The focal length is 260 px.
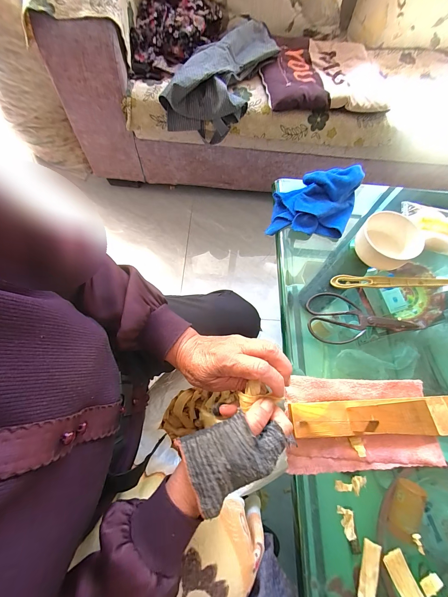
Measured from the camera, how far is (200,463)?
22.9 centimetres

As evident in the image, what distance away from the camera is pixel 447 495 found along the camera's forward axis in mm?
551

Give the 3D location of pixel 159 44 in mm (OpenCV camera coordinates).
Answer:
(-201, -787, 789)

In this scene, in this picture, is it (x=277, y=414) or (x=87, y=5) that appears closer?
(x=277, y=414)

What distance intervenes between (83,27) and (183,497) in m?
1.03

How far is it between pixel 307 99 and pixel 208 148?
0.34 metres

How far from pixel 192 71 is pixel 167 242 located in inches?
21.62

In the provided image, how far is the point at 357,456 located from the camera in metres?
0.37

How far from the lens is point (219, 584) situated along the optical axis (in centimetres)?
28.5

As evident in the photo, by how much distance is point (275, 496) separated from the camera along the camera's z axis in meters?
0.72

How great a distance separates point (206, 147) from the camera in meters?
0.91

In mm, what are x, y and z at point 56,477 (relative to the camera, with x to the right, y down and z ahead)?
(-126, 135, 193)

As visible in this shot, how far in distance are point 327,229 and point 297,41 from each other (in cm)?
89.8

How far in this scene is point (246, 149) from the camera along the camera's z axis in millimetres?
915

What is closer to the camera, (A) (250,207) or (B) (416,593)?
(B) (416,593)

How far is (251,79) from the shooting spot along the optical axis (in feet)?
2.75

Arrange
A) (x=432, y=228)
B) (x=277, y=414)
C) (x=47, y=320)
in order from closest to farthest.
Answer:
(x=47, y=320) < (x=277, y=414) < (x=432, y=228)

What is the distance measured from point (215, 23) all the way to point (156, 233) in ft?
2.36

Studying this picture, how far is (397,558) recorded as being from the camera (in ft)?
1.08

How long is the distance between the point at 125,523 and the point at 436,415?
0.993 feet

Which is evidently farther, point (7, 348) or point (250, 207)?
point (250, 207)

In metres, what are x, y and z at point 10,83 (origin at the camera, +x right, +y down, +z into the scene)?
(-0.749, -0.752, 0.893)

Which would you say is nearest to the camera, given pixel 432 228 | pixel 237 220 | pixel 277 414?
pixel 277 414
